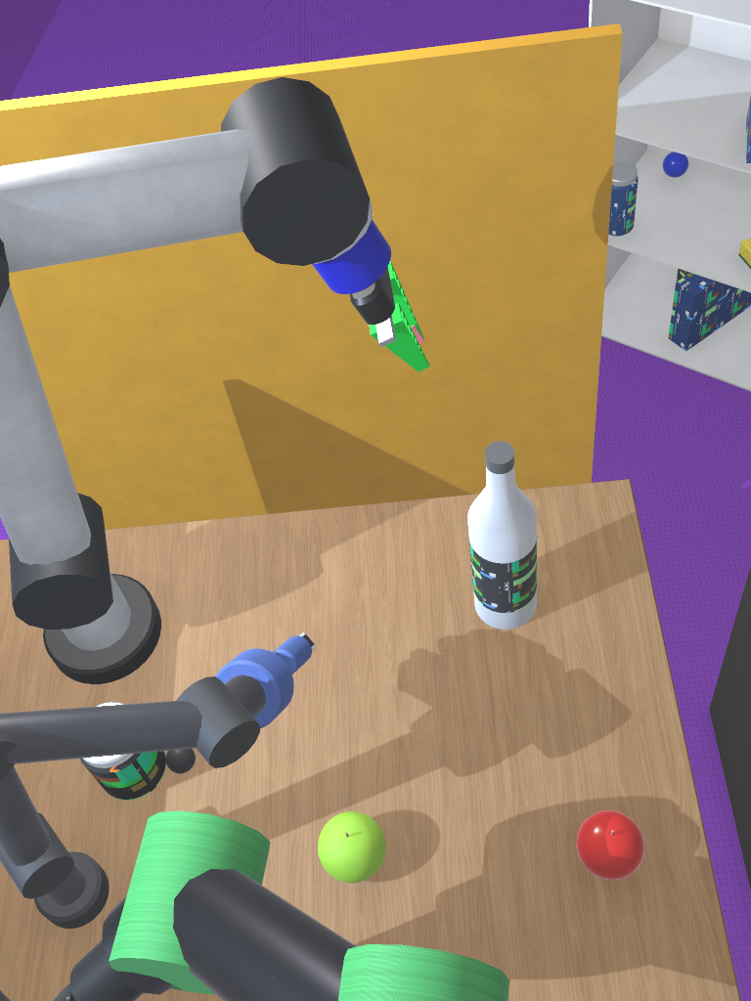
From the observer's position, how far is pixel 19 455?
107.9 cm

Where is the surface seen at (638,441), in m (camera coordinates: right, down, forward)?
(0.573, -0.129, 2.461)

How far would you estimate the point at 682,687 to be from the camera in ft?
6.94

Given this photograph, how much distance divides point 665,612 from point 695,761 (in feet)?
1.01

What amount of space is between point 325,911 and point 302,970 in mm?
452

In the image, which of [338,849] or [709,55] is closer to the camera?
[338,849]

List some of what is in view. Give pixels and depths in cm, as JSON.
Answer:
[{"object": "bottle", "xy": [503, 544], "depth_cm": 121.8}]

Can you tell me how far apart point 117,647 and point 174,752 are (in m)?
0.16

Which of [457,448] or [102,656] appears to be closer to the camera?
[102,656]

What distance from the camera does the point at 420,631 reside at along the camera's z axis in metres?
1.38

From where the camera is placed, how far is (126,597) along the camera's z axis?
1416 mm

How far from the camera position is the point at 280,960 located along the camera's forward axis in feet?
2.56

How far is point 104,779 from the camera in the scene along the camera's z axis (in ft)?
4.08

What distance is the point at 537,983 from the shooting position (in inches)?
44.57

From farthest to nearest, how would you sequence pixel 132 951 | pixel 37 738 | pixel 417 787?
pixel 417 787 > pixel 37 738 > pixel 132 951

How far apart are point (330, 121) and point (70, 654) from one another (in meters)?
0.74

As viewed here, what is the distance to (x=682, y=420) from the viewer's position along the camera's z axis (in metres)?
2.48

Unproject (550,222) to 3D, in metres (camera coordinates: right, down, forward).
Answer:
(0.233, -0.371, 1.506)
